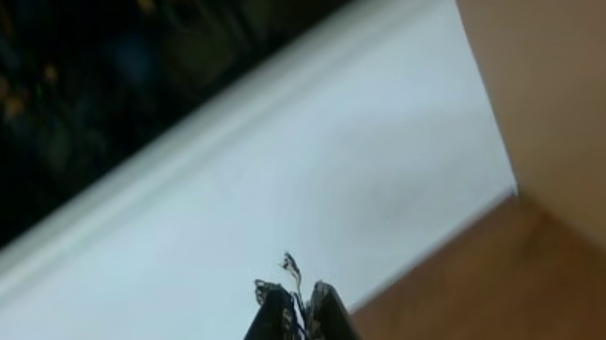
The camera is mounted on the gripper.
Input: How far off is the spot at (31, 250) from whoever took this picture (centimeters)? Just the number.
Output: 49.5
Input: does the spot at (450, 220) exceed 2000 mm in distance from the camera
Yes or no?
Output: No.
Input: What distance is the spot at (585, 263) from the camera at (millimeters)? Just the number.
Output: 621
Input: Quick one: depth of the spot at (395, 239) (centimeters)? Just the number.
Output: 70.4
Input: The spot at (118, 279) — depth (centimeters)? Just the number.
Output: 54.4
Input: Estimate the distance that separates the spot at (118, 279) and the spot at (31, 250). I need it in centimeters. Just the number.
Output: 9.7
